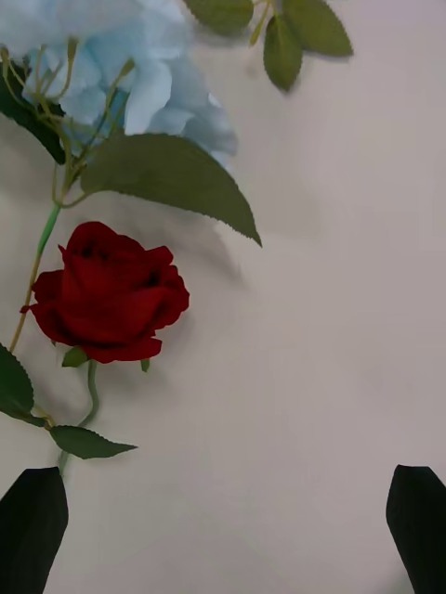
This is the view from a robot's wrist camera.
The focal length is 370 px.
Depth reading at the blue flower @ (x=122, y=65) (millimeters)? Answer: 175mm
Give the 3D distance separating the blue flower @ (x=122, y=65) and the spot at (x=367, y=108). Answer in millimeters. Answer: 179mm
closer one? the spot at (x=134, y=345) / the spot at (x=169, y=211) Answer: The spot at (x=134, y=345)
